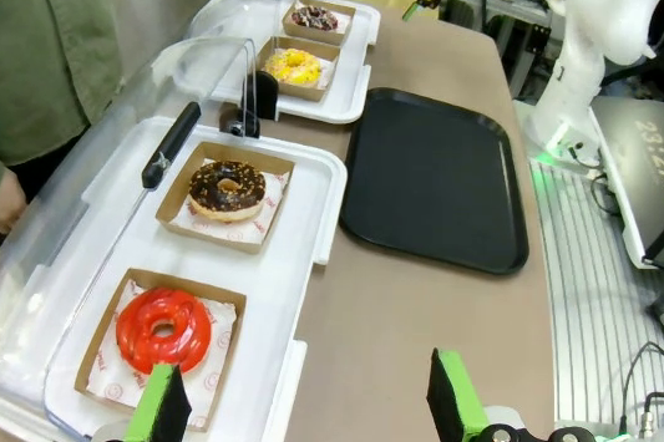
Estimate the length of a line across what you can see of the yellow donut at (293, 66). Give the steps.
True span ≈ 9.0 cm
Opposite edges: (267, 61), (320, 71)
Span in the image = √((320 - 267)² + (71 - 61)²) = 54 px
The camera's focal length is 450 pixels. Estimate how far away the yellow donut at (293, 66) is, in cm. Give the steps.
Depth = focal length × true span / span in the image = 450 × 9.0 / 54 = 75.0 cm
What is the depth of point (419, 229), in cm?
55.9
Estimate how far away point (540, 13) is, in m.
1.633
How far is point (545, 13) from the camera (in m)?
1.643
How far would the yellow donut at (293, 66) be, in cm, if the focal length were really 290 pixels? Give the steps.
Depth = focal length × true span / span in the image = 290 × 9.0 / 54 = 48.3 cm
